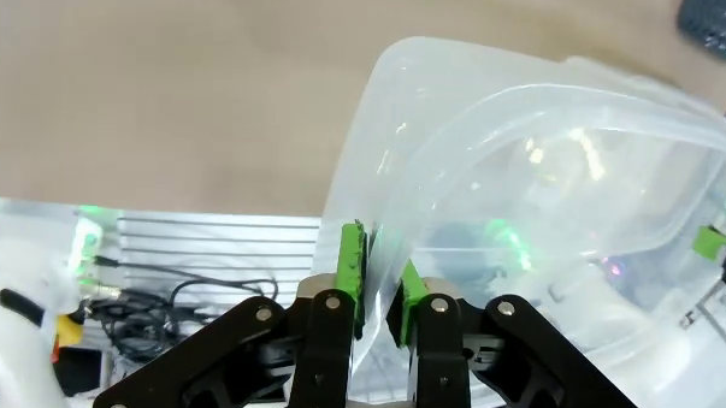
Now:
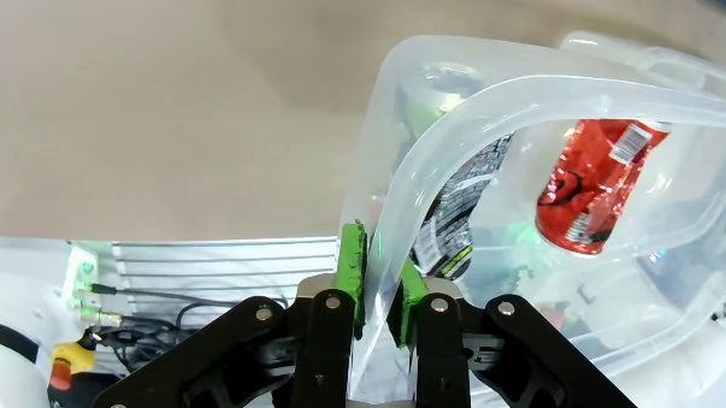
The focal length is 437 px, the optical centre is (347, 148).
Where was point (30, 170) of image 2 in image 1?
[69, 136]
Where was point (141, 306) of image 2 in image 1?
[136, 281]
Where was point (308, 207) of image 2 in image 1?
[326, 190]
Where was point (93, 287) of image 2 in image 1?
[96, 259]
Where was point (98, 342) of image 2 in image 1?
[88, 316]
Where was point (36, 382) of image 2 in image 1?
[41, 346]
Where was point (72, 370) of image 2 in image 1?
[60, 343]
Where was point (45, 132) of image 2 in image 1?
[91, 101]
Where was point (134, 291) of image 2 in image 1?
[134, 266]
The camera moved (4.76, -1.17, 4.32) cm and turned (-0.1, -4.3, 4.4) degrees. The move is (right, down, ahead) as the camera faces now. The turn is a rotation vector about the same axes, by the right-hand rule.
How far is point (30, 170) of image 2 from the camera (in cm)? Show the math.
Same point in image 1: (69, 136)
Lens distortion: too large to triangulate
Depth ≈ 28.7 cm
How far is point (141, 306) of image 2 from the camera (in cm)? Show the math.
Same point in image 1: (136, 281)
Lens distortion: too large to triangulate
Depth ≈ 56.3 cm
